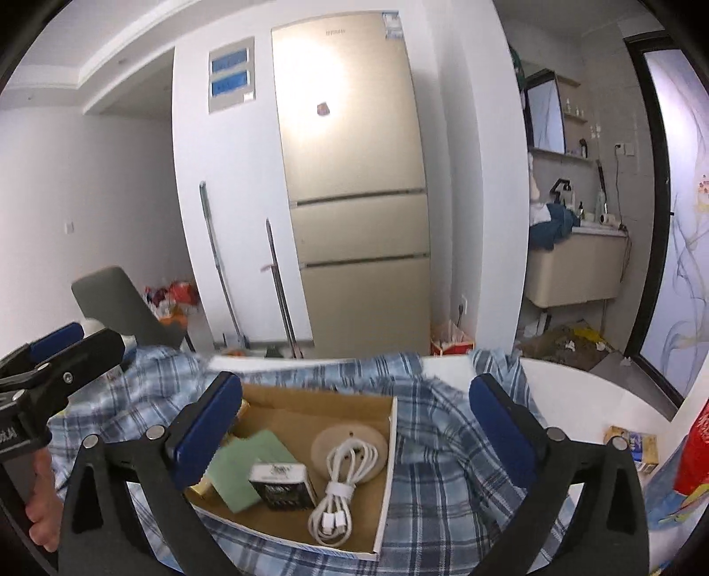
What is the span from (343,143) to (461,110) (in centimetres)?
64.0

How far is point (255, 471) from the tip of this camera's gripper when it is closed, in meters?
0.150

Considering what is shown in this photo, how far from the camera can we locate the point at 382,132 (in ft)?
2.803

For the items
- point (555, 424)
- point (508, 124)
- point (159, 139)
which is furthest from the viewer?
point (159, 139)

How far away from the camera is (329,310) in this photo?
1145 mm

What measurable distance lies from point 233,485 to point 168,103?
3.619 m

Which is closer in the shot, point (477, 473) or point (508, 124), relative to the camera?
point (477, 473)

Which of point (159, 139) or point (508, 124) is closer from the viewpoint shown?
point (508, 124)

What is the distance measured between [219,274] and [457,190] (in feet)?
5.066

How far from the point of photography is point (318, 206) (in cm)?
98.0

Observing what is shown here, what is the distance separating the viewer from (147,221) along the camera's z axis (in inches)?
93.91

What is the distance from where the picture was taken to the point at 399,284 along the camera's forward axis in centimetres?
107.8

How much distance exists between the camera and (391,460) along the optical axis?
214mm

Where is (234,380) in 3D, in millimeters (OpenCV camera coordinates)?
(-49, 35, 101)

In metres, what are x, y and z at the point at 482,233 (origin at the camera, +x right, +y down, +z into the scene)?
(0.560, -0.271, 1.064)

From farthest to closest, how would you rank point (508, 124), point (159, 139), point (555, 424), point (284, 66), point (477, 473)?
point (159, 139) → point (508, 124) → point (284, 66) → point (555, 424) → point (477, 473)

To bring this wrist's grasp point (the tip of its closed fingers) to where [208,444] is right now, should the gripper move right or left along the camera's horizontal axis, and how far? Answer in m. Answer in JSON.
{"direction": "left", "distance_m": 0.051}

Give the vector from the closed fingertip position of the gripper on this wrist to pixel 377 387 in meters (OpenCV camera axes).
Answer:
(0.032, 0.088, 0.225)

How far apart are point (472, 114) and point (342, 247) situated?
2.689 feet

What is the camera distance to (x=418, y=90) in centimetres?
118.2

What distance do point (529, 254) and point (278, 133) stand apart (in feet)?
4.900

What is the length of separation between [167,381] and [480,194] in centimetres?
122.6

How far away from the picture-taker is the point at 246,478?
21.5 centimetres

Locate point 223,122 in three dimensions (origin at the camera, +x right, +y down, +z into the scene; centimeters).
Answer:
(-79.0, -106.0, 127.5)

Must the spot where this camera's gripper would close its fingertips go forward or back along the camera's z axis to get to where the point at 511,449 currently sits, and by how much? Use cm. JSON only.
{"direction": "back", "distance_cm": 6.1}

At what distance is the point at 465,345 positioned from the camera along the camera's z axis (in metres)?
1.259

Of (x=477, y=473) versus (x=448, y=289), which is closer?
(x=477, y=473)
